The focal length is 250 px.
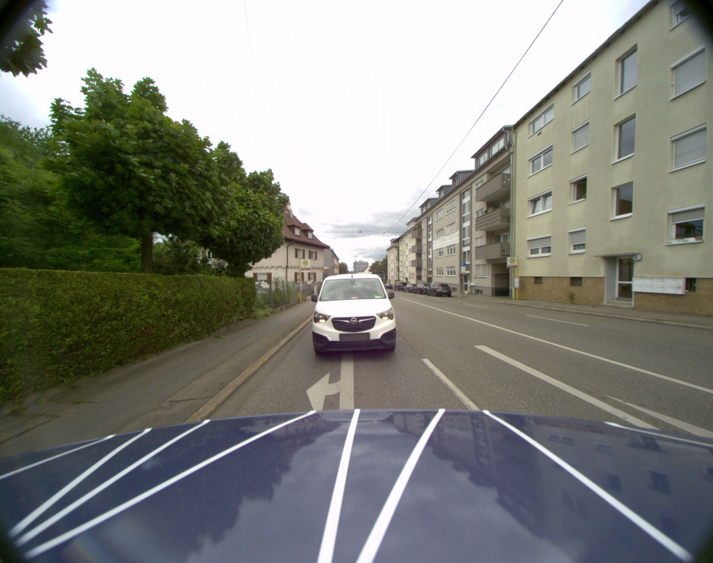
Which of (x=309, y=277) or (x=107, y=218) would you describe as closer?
(x=107, y=218)

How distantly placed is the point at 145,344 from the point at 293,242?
25.4m

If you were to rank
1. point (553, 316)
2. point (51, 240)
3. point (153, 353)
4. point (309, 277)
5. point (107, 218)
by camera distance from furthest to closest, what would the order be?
point (309, 277), point (553, 316), point (51, 240), point (153, 353), point (107, 218)

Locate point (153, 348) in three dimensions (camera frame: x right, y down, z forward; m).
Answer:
(-3.88, 1.23, 4.75)

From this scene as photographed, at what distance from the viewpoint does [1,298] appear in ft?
8.94

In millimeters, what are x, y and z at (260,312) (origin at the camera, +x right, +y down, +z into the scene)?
(-4221, 1237, 10877)

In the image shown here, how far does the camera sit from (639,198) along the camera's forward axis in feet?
36.7

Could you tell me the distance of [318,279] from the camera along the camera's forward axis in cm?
3541

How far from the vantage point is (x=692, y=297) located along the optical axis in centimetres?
952

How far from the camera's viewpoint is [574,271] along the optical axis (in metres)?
14.5

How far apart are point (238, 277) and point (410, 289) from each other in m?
30.2

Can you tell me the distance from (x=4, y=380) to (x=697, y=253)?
58.7 ft

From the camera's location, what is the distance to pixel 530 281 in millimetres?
18106

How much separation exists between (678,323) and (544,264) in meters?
8.27

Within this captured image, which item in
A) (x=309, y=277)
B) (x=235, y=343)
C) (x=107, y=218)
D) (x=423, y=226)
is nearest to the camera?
(x=107, y=218)

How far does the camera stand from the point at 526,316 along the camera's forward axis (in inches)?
451

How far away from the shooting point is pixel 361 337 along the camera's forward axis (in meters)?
5.09

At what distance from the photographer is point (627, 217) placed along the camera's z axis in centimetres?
1181

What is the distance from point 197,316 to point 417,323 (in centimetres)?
715

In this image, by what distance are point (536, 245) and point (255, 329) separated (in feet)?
62.2

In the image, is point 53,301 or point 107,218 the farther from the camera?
point 107,218

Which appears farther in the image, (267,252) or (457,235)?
(457,235)

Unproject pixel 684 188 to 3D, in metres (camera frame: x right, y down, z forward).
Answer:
(12.60, -3.70, 9.66)
